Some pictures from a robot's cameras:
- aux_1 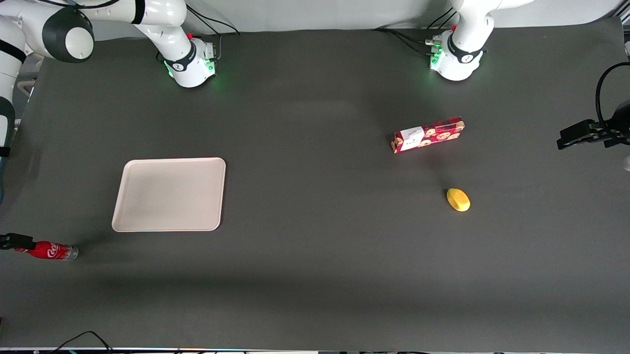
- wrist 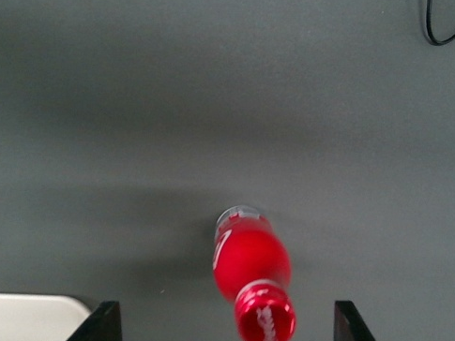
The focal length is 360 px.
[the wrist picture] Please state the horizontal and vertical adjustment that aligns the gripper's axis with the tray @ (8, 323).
Left by 8.3 in, down by 3.9 in
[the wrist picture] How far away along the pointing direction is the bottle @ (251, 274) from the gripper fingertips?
Roughly 1.6 in
